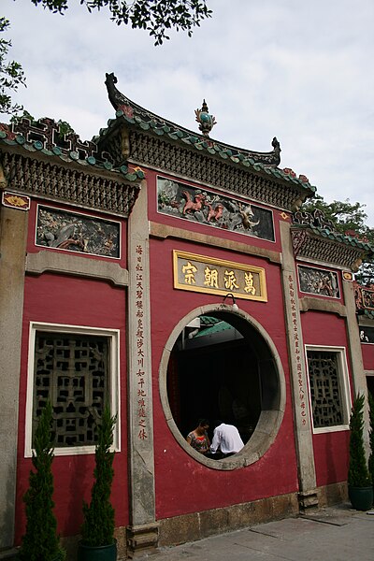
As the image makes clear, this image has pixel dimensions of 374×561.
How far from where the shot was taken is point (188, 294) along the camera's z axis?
20.7ft

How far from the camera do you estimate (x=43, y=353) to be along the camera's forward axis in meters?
5.07

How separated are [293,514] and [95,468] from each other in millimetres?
3315

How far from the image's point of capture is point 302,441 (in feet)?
22.8

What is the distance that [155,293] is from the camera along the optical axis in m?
5.97

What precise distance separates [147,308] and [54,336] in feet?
3.73

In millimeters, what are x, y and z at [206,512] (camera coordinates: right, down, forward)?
(222, 2690, 5699)

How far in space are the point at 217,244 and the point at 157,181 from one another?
46.4 inches

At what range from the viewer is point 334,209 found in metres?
19.3

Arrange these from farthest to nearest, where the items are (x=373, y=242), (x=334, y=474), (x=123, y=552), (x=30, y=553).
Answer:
(x=373, y=242) > (x=334, y=474) > (x=123, y=552) > (x=30, y=553)

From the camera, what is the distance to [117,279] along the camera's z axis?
5.64 metres

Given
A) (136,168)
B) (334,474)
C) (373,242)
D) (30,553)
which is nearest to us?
(30,553)

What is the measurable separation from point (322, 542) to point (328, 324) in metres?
3.55

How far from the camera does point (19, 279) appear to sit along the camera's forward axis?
4.96 meters

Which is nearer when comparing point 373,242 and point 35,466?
point 35,466

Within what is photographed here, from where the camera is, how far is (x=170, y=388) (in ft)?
30.6

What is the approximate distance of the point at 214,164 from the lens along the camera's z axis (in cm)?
684

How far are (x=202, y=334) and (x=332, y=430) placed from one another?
3.26m

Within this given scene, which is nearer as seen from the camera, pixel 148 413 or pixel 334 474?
pixel 148 413

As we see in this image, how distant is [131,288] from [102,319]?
521 millimetres

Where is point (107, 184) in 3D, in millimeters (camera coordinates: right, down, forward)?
(-934, -1120, 5754)

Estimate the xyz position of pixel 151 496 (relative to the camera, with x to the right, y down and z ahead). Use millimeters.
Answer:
(-384, 2298, 5250)

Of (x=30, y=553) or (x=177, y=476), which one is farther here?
(x=177, y=476)
